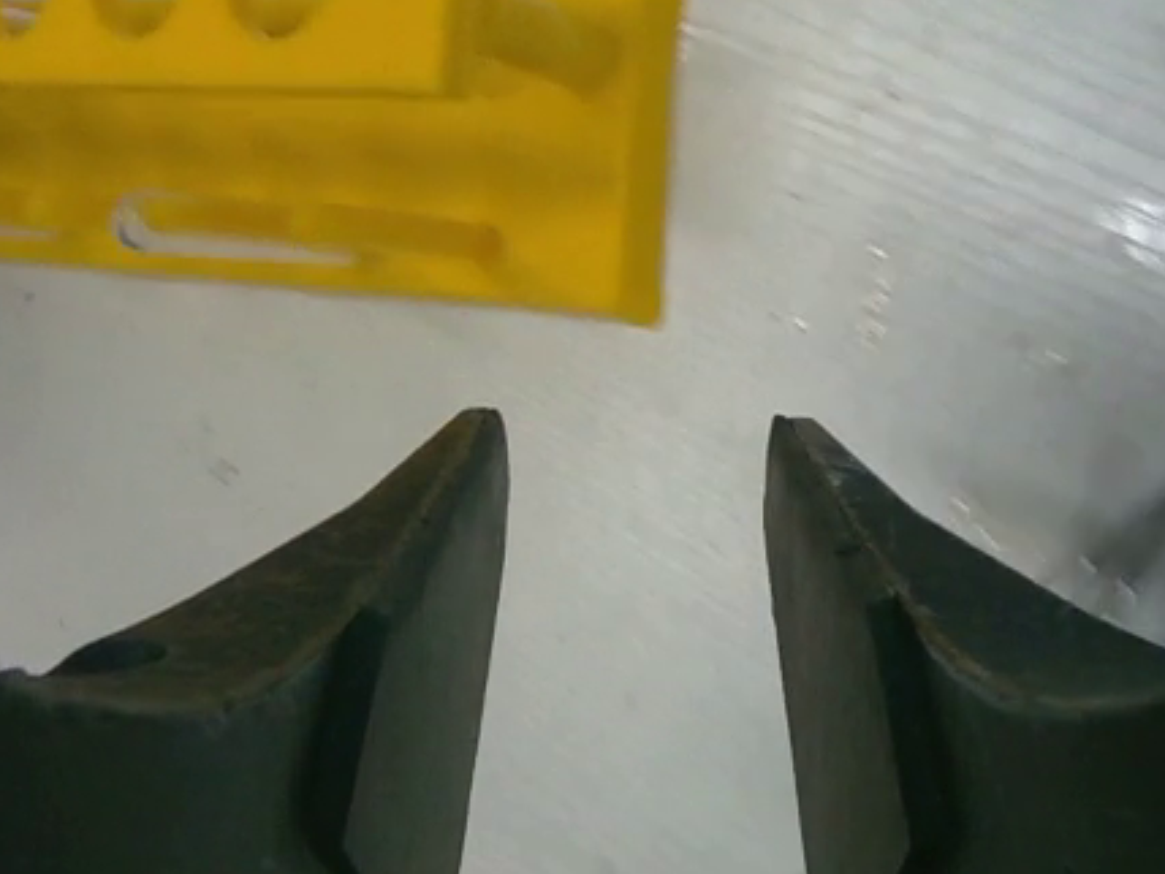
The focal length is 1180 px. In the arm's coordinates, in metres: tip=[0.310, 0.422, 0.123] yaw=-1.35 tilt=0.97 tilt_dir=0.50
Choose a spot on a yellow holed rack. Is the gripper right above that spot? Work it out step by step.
Yellow holed rack: pixel (389, 134)
Going straight down, the gripper lands at: (836, 397)
Gap right in the image ~ -0.104 m
Gap up in the image ~ 0.061 m
Image right, in the arm's axes = (cos(yaw), sin(yaw)) = (cos(-1.35), sin(-1.35)) = (0.219, -0.976)
Image up, in the arm's axes = (-sin(yaw), cos(yaw)) = (0.976, 0.219)
Move = gap right * image right + gap up * image up = -0.104 * (0.219, -0.976) + 0.061 * (0.976, 0.219) = (0.037, 0.115) m
New position = tip + move = (0.310, 0.422) + (0.037, 0.115) = (0.347, 0.537) m
Distance to move = sqrt(0.037**2 + 0.115**2) = 0.121 m
Lined up (within 0.02 m)? 0.121 >= 0.02, so no
